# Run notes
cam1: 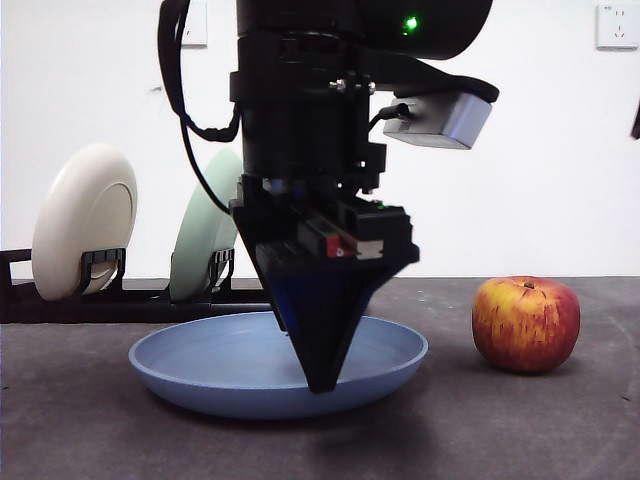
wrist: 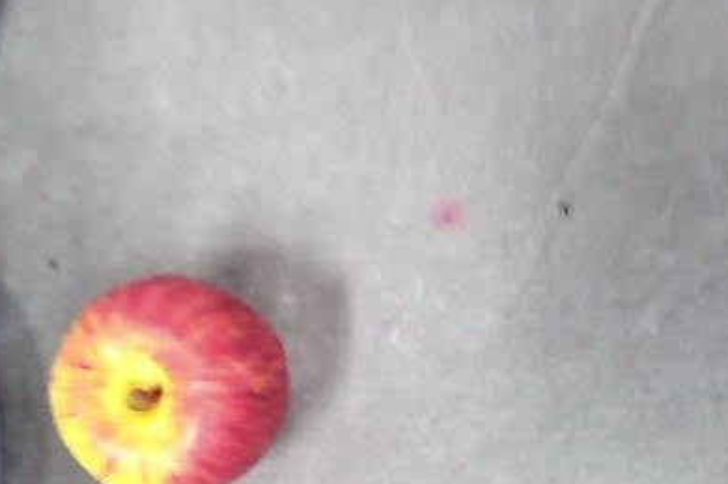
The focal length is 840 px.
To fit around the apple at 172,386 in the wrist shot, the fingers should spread 71 millimetres.
